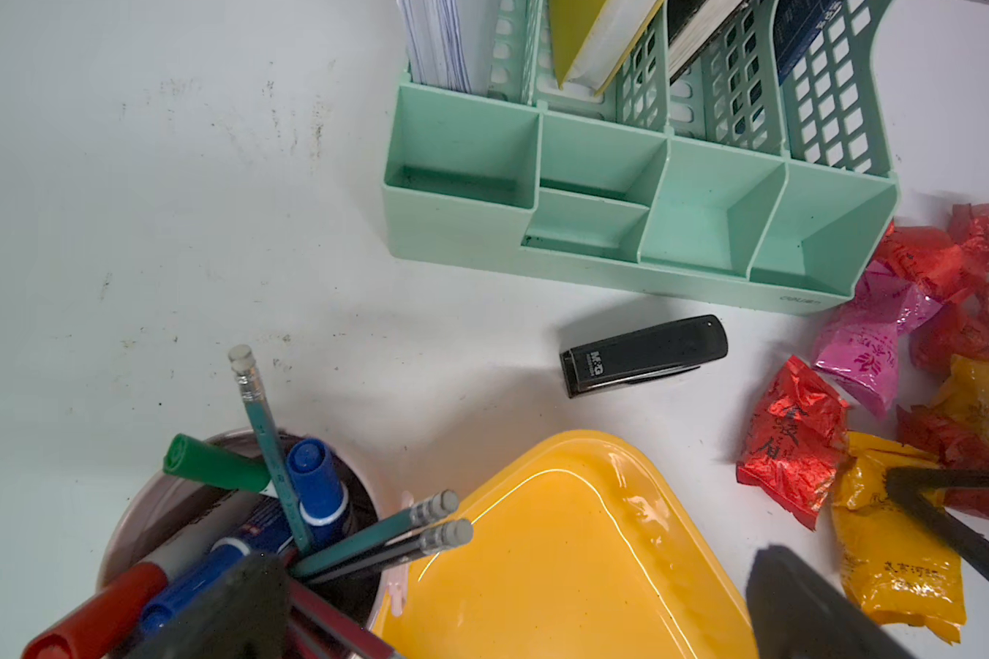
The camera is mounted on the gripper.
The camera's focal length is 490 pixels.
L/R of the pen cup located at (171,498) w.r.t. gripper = left
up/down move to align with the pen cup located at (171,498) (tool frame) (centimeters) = down 7
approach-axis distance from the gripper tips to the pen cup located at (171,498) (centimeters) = 7
